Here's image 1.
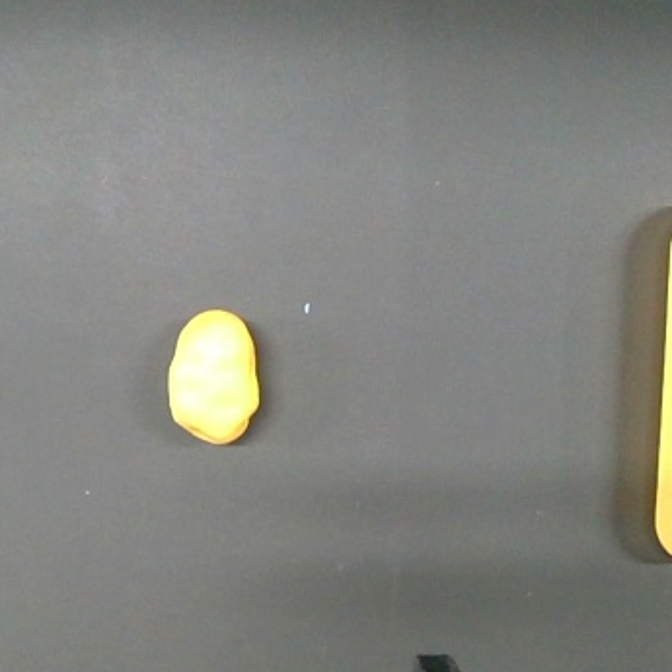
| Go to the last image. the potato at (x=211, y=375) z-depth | 513 mm. |
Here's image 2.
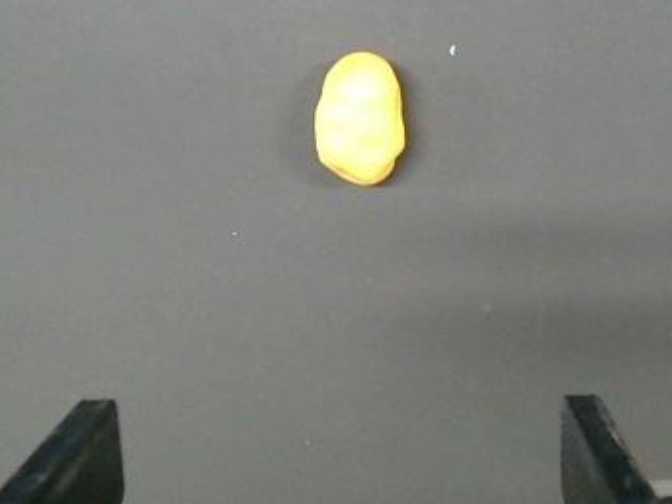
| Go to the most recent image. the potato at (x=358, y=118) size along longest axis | 93 mm. |
